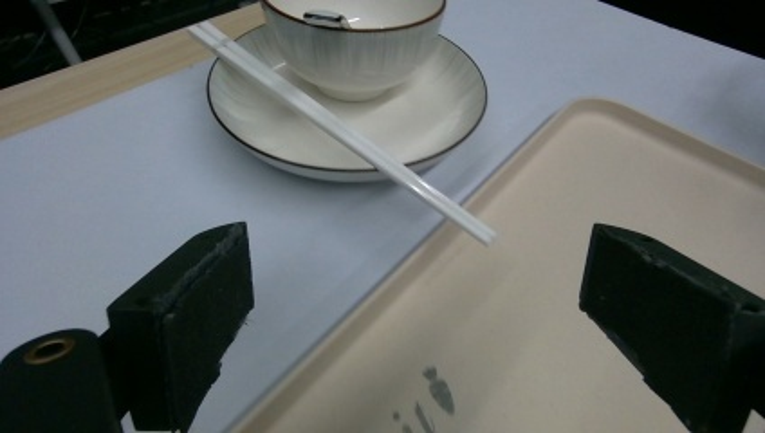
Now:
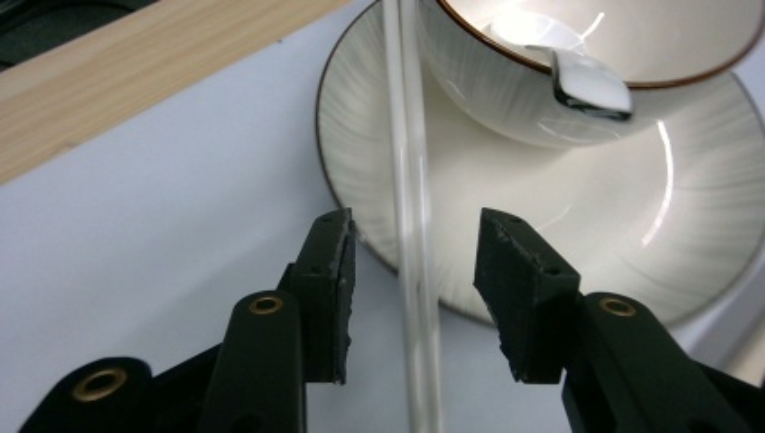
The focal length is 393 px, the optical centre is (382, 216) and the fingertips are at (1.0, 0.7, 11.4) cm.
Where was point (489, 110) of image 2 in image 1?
[310, 68]
